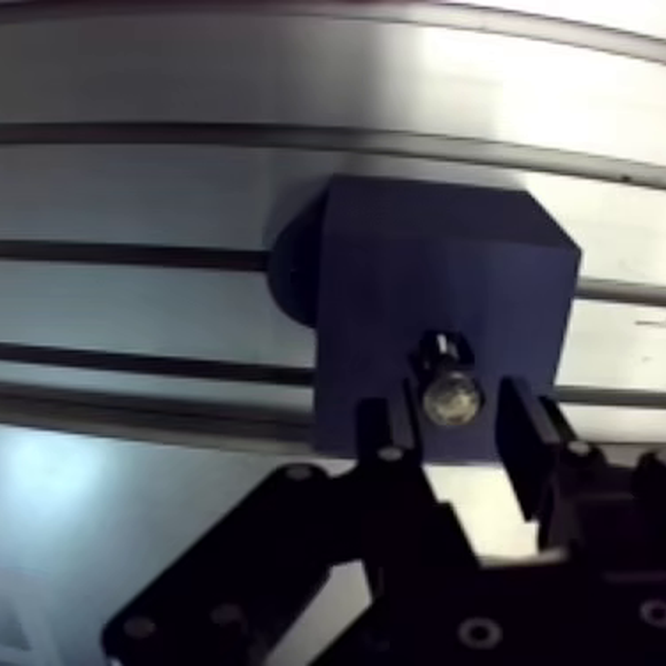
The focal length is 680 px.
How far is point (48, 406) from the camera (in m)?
0.296
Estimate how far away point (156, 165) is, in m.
0.247
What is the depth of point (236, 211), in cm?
25.5
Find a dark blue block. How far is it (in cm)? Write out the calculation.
Location: (450, 257)
Opposite edges: (318, 314), (565, 329)
Size in pixels = √((565 - 318)² + (329 - 314)²) = 247 px
True size ≈ 7.4 cm
Depth = focal length × true size / size in pixels = 680 × 7.4 / 247 = 20.4 cm
